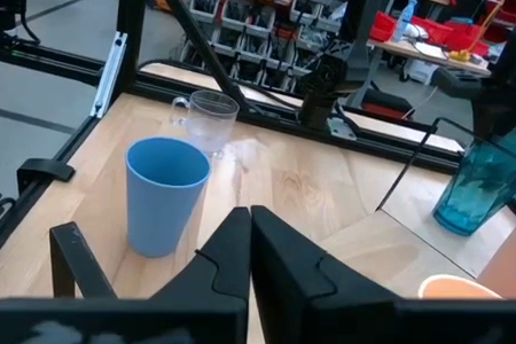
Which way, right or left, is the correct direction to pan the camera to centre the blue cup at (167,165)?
Left
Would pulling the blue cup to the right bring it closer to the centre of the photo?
Yes
